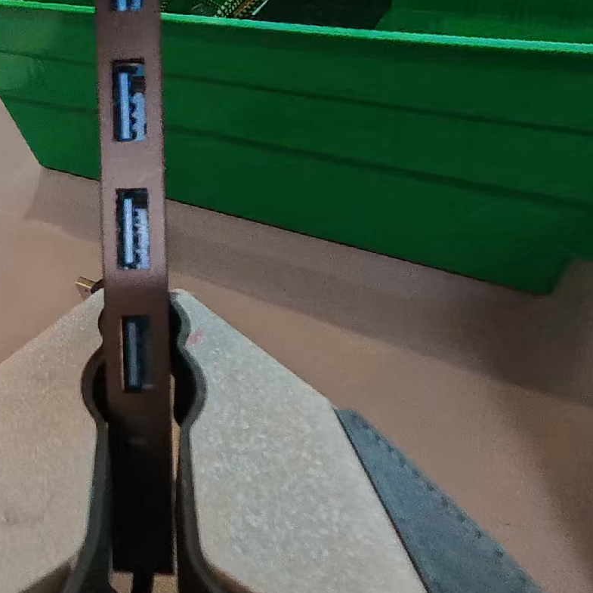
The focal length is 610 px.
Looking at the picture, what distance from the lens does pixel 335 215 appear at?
0.266 m

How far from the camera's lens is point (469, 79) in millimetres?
194

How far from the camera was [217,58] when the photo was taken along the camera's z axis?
222 mm

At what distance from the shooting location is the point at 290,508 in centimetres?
7.8

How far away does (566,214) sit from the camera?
22.0cm

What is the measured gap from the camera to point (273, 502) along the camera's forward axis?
78mm
